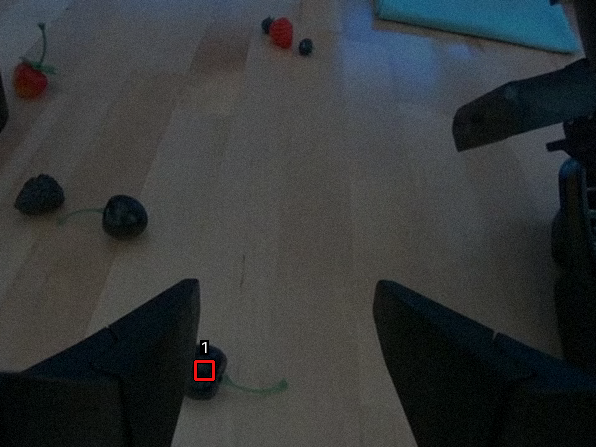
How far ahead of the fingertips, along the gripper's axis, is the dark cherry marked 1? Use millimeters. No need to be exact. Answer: 50
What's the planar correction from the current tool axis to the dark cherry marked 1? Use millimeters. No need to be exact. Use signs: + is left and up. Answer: (+32, -65)
